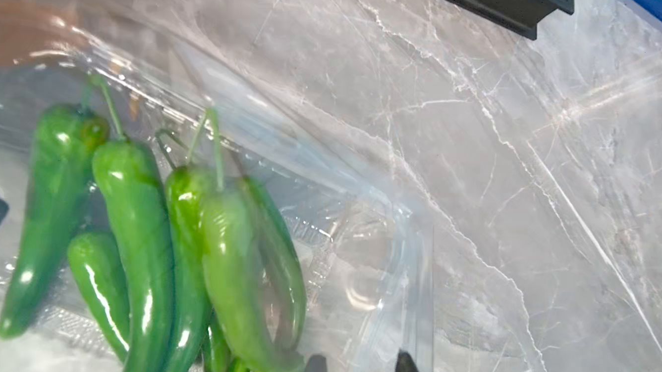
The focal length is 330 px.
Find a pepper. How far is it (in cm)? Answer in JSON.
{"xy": [70, 130], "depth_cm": 13.0}
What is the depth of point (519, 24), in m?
0.293
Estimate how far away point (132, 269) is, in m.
0.126
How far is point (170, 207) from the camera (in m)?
0.133
